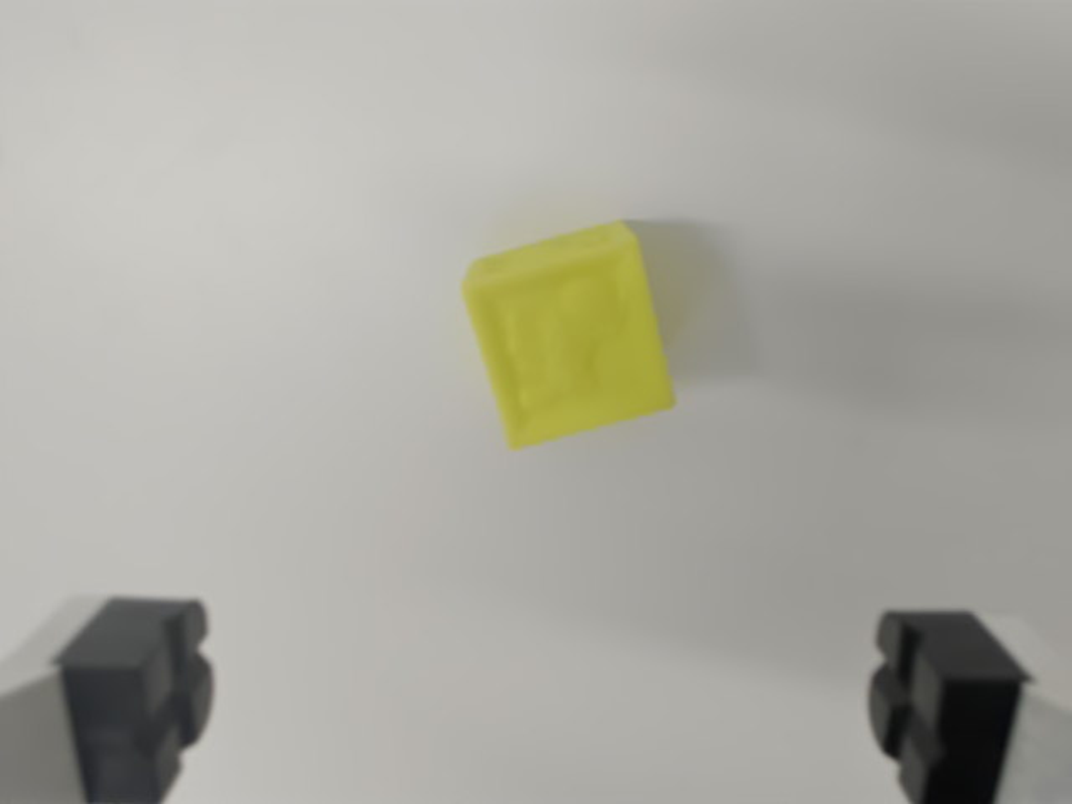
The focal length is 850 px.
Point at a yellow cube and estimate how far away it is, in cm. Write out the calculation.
Position in the image: (560, 309)
Edges: (484, 356), (652, 312)
Span in the image = sqrt((652 - 484)^2 + (356 - 312)^2) = 174 px
Actual span ≈ 5.2 cm
Distance = focal length * actual span / span in the image = 850 * 5.2 / 174 = 25.4 cm
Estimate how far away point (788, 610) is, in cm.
33.3
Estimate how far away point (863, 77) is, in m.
0.280
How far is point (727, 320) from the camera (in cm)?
30.2
